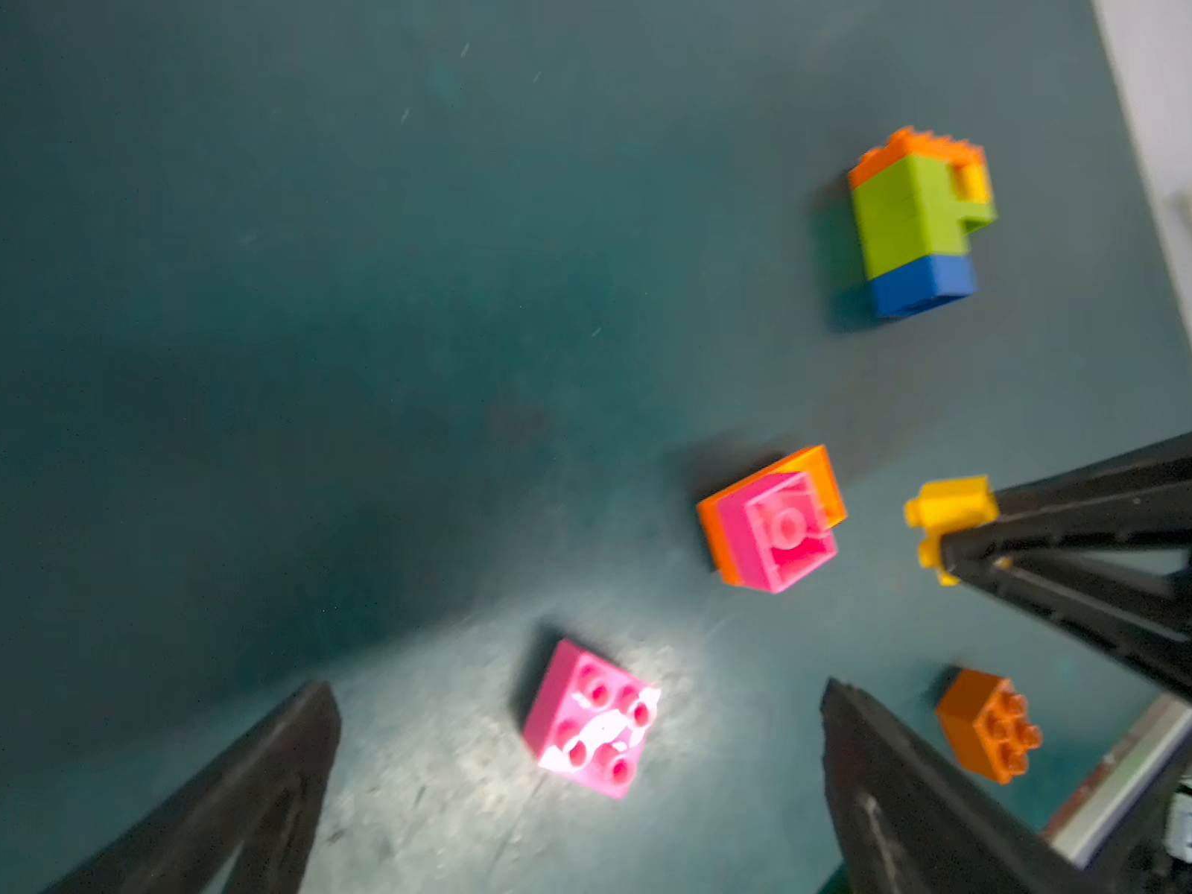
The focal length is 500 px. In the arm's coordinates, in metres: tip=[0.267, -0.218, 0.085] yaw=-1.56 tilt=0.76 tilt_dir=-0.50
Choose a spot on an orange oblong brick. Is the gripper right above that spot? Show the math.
Orange oblong brick: pixel (981, 712)
Where the gripper would land: (491, 643)
Gap right in the picture ≈ 0.222 m
Gap up in the picture ≈ -0.045 m
Picture right, in the arm's axes = (cos(yaw), sin(yaw)) = (cos(-1.56), sin(-1.56)) = (0.011, -1.000)
Picture up, in the arm's axes = (-sin(yaw), cos(yaw)) = (1.000, 0.011)
Move = gap right × picture right + gap up × picture up = 0.222 × (0.011, -1.000) + (-0.045) × (1.000, 0.011) = (-0.043, -0.222) m
New position = tip + move = (0.267, -0.218) + (-0.043, -0.222) = (0.224, -0.440) m
Length of the move = √((-0.043)² + (-0.222)²) = 0.226 m
Lined up (within 0.02 m)? 0.226 ≥ 0.02, so no
